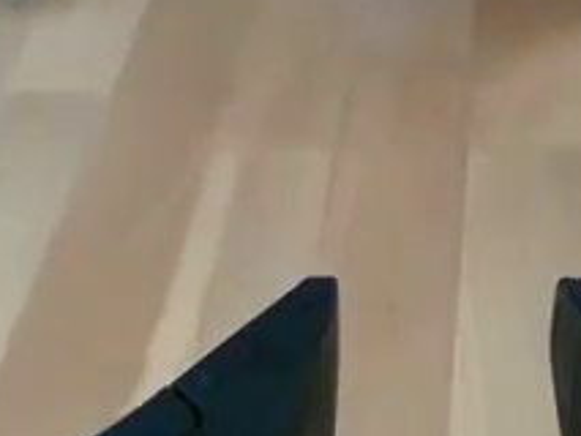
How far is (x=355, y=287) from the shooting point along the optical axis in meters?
0.284

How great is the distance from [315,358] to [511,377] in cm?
18.9

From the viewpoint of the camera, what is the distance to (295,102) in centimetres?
33.6

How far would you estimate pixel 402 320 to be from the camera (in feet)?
0.903

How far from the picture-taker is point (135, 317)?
29.1 cm

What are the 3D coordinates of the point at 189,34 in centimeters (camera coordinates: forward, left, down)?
(36.8, 4.1, -7.7)

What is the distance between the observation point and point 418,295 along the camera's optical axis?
0.279 m

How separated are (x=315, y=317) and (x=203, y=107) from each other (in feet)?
0.846

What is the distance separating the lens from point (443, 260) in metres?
0.285

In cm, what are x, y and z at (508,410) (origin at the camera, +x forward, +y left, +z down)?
(25.2, -6.3, 5.5)

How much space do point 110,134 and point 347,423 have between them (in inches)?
5.87

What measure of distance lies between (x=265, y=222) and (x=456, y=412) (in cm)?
9.4

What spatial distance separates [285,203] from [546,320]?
0.320 feet

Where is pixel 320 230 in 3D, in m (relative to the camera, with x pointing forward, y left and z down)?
(0.300, -0.011, 0.004)

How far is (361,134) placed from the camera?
322 millimetres

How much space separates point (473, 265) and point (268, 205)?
0.243 feet

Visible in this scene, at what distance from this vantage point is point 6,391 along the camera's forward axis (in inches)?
11.13

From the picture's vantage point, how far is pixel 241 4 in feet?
1.228
